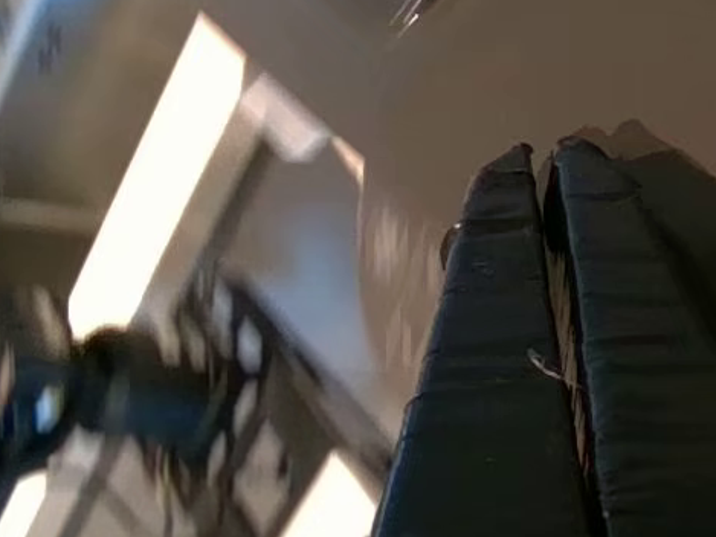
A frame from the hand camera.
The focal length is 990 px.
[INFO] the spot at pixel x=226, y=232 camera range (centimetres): 88.4
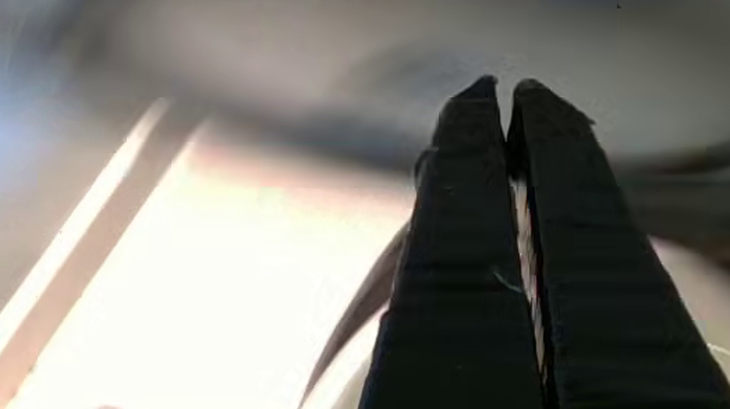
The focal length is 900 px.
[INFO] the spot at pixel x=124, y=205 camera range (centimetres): 72.3
